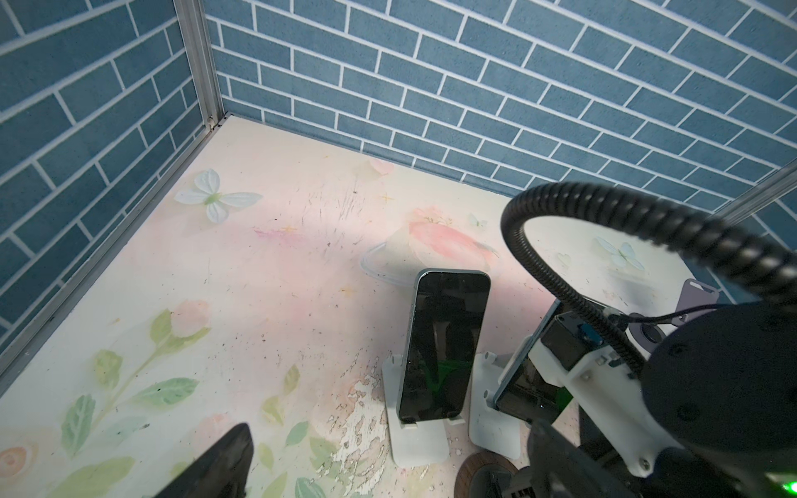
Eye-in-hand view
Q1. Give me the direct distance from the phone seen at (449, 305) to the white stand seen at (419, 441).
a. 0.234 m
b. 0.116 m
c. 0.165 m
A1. c

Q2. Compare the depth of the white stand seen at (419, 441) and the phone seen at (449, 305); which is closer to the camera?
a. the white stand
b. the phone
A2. b

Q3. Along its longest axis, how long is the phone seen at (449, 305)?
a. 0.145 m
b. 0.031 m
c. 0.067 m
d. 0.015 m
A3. a

